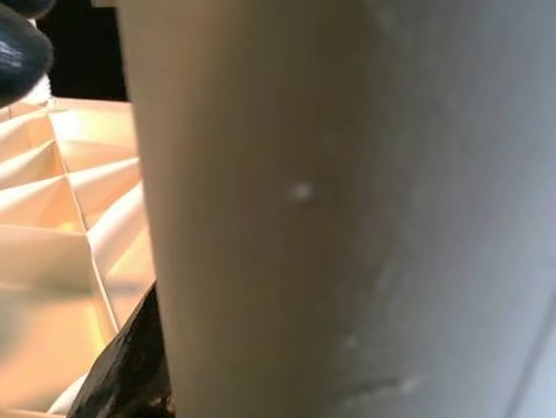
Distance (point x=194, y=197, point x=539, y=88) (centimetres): 3
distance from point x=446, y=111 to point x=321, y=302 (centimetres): 2
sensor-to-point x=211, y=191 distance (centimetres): 5
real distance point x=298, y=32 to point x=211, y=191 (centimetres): 2
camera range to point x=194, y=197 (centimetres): 5
